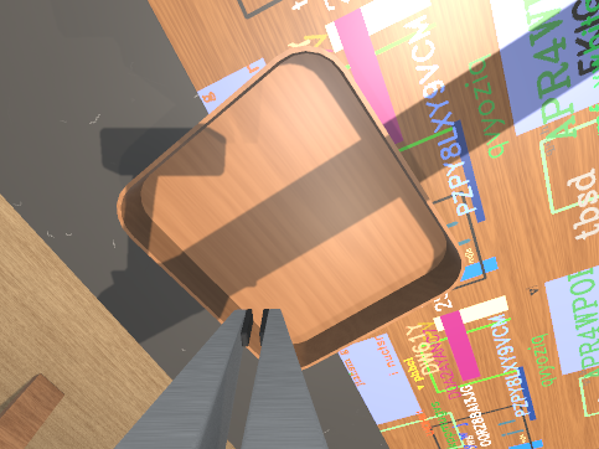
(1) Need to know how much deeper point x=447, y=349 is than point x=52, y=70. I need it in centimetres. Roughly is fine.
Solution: 8 centimetres
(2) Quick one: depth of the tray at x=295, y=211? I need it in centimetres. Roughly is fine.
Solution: 24 centimetres
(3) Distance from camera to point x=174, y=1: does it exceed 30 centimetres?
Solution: Nope
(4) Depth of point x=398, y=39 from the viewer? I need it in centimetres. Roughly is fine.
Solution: 20 centimetres
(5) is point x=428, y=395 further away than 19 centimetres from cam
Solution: Yep
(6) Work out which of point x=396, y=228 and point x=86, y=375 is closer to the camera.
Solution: Point x=396, y=228
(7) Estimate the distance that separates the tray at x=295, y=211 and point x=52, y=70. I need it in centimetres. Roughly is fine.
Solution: 18 centimetres
